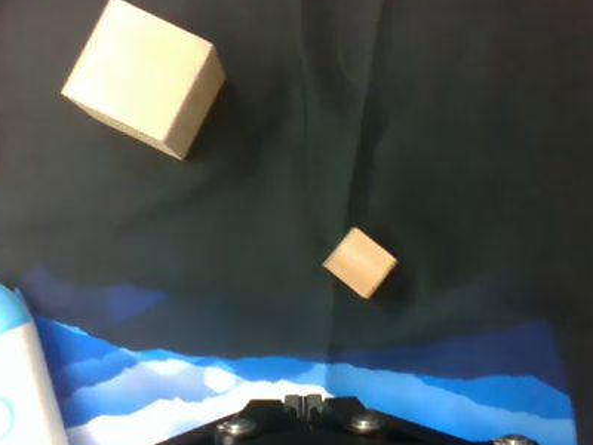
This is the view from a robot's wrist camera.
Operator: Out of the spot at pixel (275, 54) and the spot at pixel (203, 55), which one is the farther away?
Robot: The spot at pixel (275, 54)
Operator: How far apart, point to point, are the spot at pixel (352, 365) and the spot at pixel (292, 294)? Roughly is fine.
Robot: About 6 cm
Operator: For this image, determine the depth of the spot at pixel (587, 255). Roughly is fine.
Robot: About 41 cm
